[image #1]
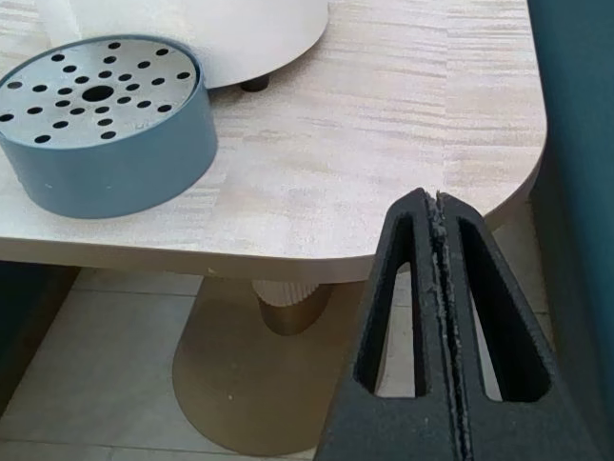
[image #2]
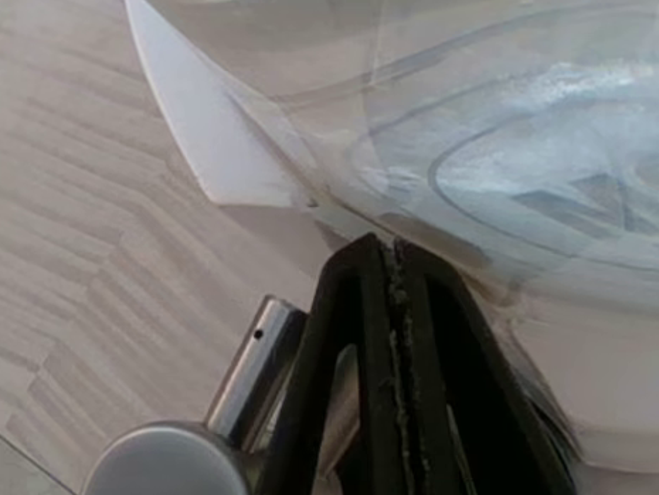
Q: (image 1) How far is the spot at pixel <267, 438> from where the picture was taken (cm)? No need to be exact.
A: It's 106 centimeters away.
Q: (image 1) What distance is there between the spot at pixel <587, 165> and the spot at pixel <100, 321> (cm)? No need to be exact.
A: 95 centimeters or so.
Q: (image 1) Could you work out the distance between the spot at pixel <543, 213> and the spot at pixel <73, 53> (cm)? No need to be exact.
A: Around 77 centimeters.
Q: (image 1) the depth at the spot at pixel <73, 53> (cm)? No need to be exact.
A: Estimated at 40 centimeters.
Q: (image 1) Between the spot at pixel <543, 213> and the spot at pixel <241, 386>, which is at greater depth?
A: Farther: the spot at pixel <241, 386>
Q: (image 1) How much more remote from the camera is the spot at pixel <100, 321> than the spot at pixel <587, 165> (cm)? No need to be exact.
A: Roughly 43 centimeters farther from the camera.
